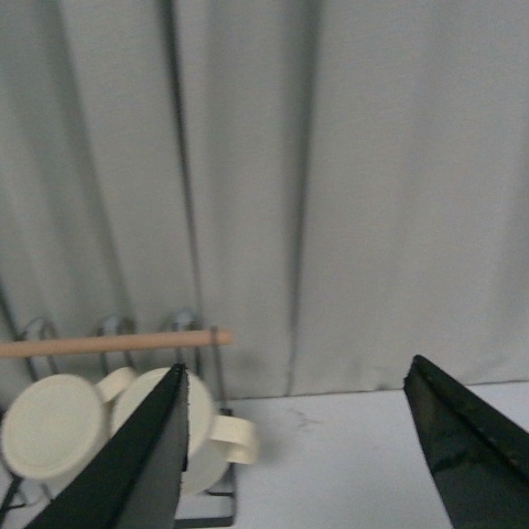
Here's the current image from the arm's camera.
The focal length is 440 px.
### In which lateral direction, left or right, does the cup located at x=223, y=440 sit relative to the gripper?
Left

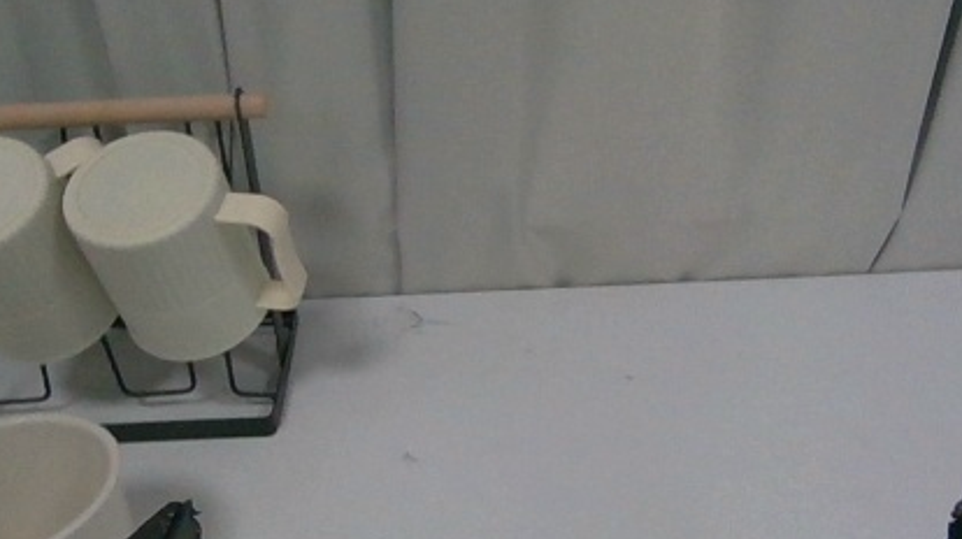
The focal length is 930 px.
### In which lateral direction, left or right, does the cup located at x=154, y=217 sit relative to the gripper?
Left

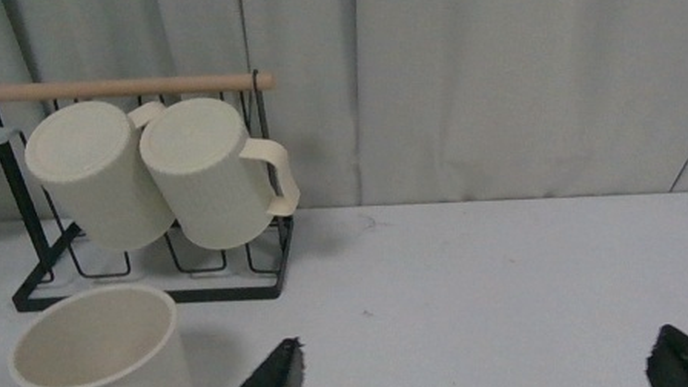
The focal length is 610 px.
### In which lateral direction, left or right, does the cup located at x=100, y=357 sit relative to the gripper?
Left

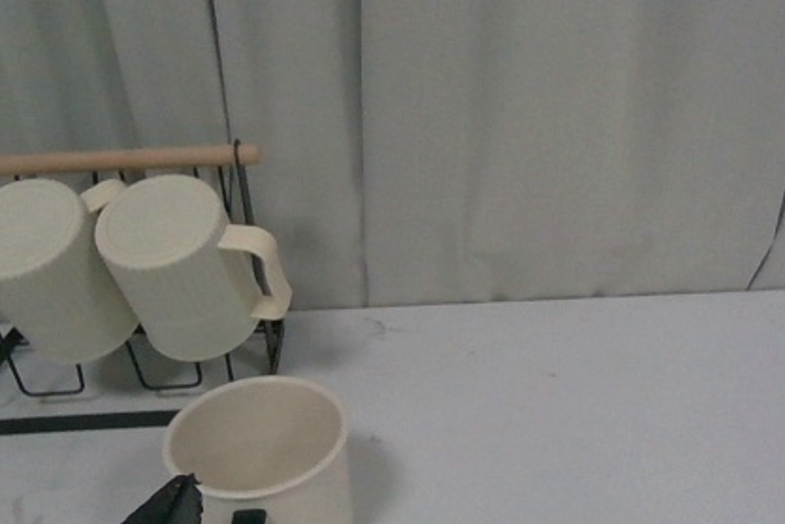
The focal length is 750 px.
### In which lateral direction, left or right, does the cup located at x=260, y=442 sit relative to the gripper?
Left

